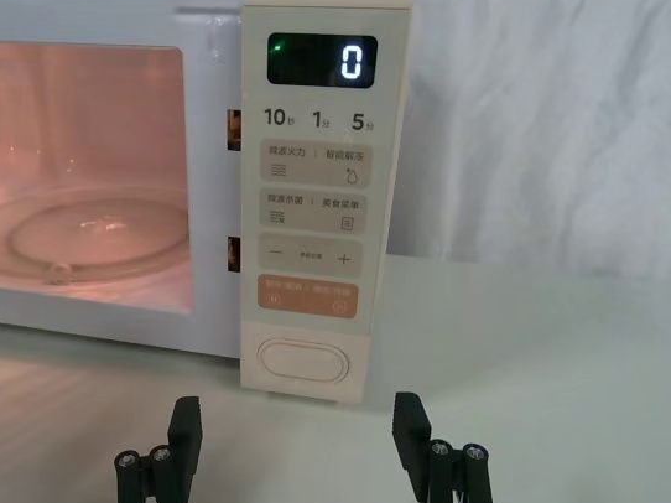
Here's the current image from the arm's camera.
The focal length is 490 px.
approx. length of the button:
2.2in
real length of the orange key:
2.3in
